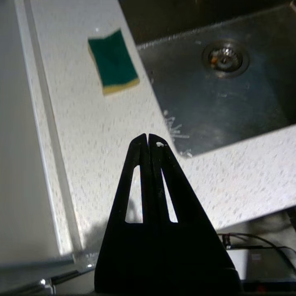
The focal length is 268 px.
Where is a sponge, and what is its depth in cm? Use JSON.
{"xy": [113, 62], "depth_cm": 41.4}
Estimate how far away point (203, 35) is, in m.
0.748
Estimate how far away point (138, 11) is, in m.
0.651
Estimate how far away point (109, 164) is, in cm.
36.6
